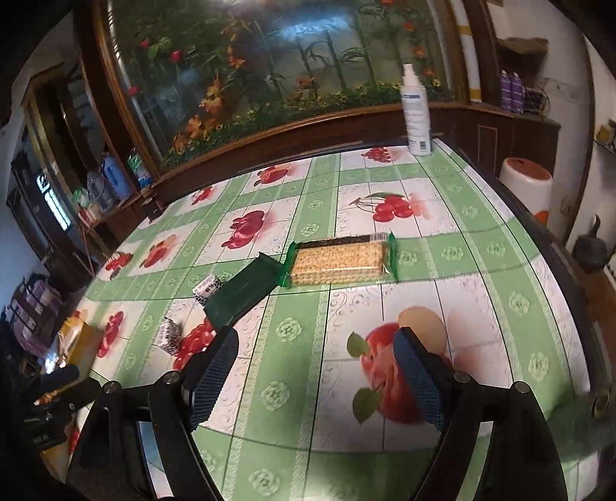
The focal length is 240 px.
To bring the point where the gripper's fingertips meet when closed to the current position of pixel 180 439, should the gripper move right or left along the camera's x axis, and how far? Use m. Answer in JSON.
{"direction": "left", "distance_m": 0.037}

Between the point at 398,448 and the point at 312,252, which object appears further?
the point at 312,252

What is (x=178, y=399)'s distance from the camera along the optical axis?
61mm

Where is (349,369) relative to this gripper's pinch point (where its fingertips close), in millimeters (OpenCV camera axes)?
(23, 37, 26)

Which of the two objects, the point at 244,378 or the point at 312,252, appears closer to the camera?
the point at 244,378

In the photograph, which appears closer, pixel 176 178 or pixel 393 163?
pixel 393 163

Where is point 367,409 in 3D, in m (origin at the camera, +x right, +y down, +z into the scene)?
(0.034, 0.093, 0.131)

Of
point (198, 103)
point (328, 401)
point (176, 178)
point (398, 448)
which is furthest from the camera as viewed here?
point (176, 178)

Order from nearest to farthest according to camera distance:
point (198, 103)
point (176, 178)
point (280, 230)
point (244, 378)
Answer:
point (244, 378), point (280, 230), point (198, 103), point (176, 178)

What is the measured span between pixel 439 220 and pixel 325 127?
3.124 ft

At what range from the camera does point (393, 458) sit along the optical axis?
4.01 inches

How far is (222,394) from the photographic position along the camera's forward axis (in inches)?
6.36

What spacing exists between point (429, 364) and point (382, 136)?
3.756 feet

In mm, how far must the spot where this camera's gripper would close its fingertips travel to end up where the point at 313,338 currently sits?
56

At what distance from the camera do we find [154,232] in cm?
46.4

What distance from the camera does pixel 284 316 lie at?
0.205m

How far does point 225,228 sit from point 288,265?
18.6cm

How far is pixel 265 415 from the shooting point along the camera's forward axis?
14.4 centimetres

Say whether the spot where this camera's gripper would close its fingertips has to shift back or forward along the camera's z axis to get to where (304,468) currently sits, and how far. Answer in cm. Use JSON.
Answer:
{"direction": "back", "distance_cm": 2.0}

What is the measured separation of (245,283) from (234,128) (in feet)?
3.817

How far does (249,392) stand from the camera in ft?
0.525

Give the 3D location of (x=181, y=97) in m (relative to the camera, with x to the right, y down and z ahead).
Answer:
(-0.733, -0.922, 0.903)

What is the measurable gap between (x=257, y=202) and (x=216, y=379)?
34.5 centimetres

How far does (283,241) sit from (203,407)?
9.12 inches

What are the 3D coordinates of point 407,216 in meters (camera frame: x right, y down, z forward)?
(0.109, -0.057, 0.259)

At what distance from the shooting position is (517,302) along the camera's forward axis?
144 millimetres

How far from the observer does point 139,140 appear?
1.004 metres
